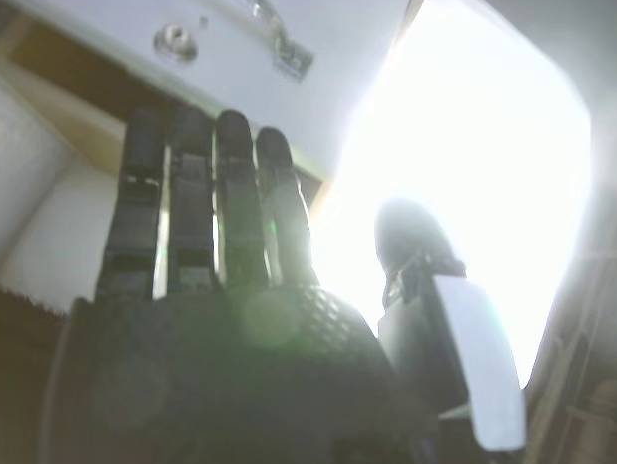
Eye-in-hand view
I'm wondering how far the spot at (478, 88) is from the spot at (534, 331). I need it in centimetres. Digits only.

42.2

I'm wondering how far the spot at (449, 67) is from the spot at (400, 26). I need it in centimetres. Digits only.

26.3

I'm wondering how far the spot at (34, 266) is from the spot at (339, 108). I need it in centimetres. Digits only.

38.8

